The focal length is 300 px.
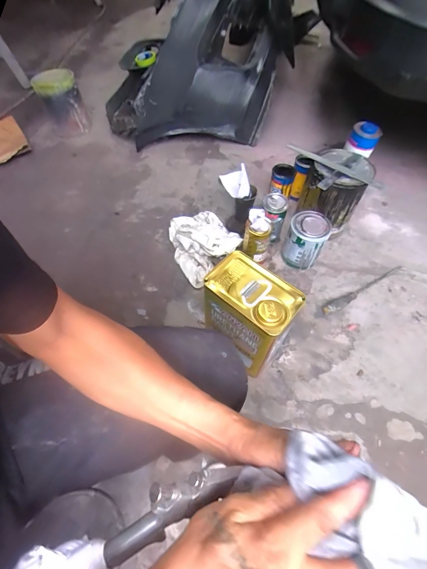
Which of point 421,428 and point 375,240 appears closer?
point 421,428

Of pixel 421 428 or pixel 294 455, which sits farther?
pixel 421 428

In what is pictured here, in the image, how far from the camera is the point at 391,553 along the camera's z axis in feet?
0.665

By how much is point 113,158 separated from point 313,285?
88.1 centimetres

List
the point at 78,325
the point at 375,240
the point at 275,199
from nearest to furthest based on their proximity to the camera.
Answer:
the point at 78,325, the point at 275,199, the point at 375,240

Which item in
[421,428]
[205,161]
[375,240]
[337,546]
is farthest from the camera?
[205,161]

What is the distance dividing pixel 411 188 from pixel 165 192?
34.21 inches

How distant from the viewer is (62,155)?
1.186 meters

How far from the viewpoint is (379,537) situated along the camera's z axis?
207mm

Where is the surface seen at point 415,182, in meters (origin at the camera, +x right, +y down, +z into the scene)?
(0.708, -0.359, 1.046)

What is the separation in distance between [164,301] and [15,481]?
49.9 cm

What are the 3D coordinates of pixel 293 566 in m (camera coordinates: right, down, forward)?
(0.055, 0.196, 0.207)

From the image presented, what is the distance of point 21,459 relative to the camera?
14.20 inches

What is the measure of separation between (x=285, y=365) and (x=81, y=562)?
0.523 m

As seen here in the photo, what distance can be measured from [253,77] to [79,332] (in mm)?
1087

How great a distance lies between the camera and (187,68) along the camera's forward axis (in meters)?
1.023

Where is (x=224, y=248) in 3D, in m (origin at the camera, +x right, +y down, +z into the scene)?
(0.032, -0.101, 0.843)

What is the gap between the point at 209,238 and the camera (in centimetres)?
85.8

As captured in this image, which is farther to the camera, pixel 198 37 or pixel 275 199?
pixel 198 37

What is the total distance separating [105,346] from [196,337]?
140mm

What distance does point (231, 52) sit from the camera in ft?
5.660

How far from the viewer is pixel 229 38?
1.666m

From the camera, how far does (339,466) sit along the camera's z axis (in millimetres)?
226
